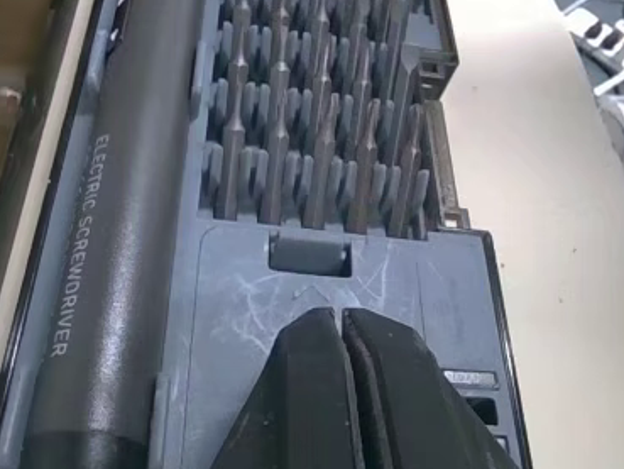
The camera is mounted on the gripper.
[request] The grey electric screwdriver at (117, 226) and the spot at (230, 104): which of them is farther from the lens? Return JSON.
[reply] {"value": "spot at (230, 104)"}
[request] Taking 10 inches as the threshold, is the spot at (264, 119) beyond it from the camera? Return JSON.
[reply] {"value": false}
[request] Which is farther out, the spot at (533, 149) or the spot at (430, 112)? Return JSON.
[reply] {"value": "spot at (533, 149)"}
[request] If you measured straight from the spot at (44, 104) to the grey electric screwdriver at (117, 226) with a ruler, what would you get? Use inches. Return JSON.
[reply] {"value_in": 2.1}
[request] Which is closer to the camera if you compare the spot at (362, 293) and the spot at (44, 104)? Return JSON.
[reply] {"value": "spot at (362, 293)"}
